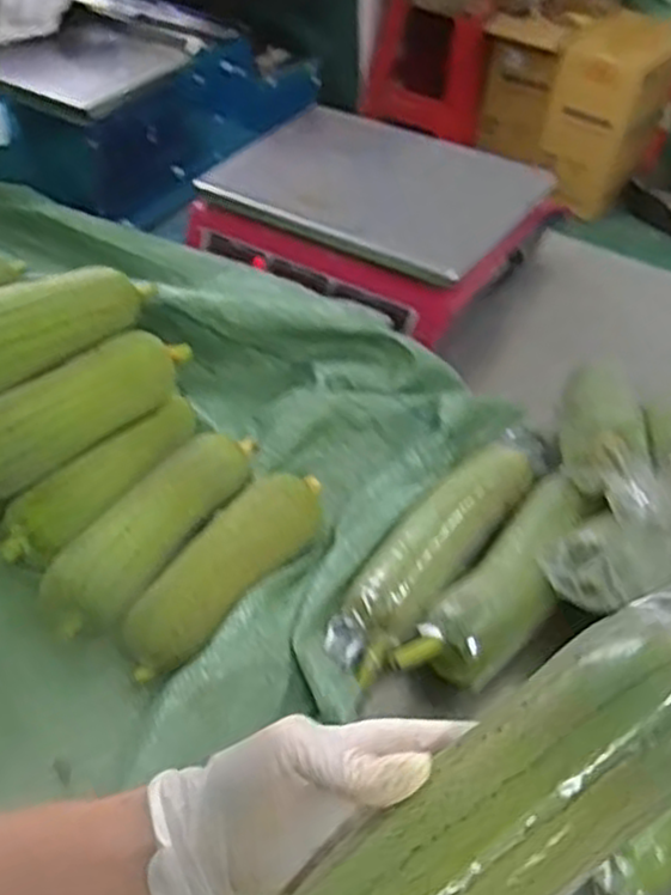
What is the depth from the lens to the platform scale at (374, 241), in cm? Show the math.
Edges: (237, 152), (509, 268)
True size across the view ~ 29.9 cm
Size in the image = sqrt((509 - 237)**2 + (268 - 152)**2) = 296 px
Focal length ~ 870 px
Distance from the camera = focal length * true size / size in the image = 870 * 29.9 / 296 = 87.9 cm
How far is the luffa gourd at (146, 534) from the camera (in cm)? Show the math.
Edges: (249, 441), (61, 629)
True size across the view ~ 20.7 cm
Size in the image = sqrt((249 - 61)**2 + (629 - 441)**2) = 266 px
Distance from the camera = focal length * true size / size in the image = 870 * 20.7 / 266 = 67.7 cm
